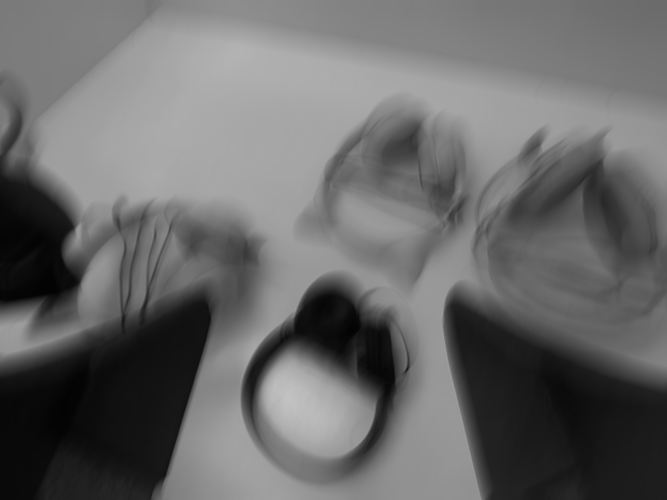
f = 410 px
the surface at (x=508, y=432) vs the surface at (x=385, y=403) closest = the surface at (x=508, y=432)
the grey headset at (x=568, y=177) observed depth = 0.417 m
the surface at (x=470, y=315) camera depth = 0.121 m
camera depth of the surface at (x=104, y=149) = 0.641 m
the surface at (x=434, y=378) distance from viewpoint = 0.413 m
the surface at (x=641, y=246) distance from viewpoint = 0.399 m
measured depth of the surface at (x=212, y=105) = 0.667 m
